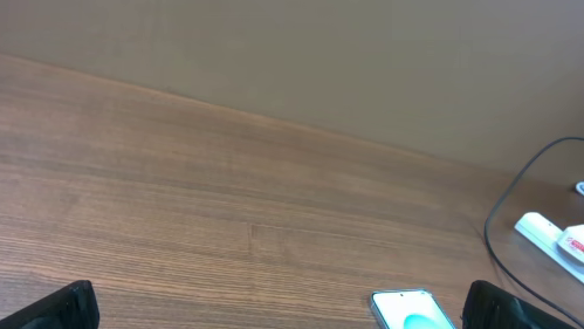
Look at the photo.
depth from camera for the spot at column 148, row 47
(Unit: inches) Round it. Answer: 22 inches
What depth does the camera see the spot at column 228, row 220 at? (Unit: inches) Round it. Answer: 15 inches
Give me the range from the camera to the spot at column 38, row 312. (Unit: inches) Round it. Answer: 3 inches
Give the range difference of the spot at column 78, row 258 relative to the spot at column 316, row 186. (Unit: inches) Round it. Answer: -8 inches
